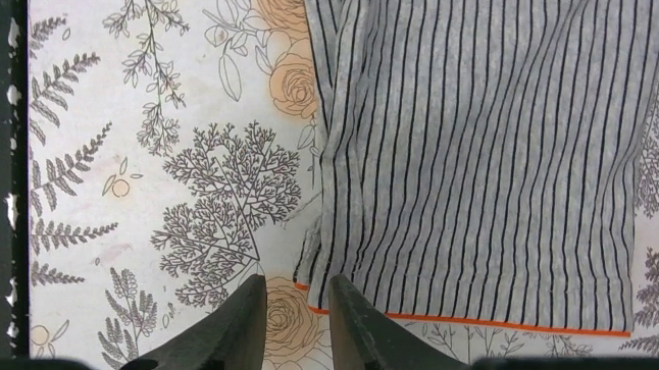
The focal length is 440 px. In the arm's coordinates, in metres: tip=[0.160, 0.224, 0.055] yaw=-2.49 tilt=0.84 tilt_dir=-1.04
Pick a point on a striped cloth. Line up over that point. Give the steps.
Striped cloth: pixel (485, 76)
Where the gripper would land: (283, 266)
Gap right in the image: about 0.091 m
Gap up in the image: about 0.084 m
Image right, in the arm's axes = (cos(yaw), sin(yaw)) = (cos(-2.49), sin(-2.49)) = (-0.795, -0.606)
Image up, in the arm's axes = (-sin(yaw), cos(yaw)) = (0.606, -0.795)
Move = gap right * image right + gap up * image up = 0.091 * (-0.795, -0.606) + 0.084 * (0.606, -0.795) = (-0.021, -0.122) m
Target = tip + move = (0.160, 0.224) + (-0.021, -0.122) = (0.139, 0.102) m
Distance to move = sqrt((-0.021)^2 + (-0.122)^2) = 0.124 m
Already lined up (within 0.02 m)? 0.124 >= 0.02, so no
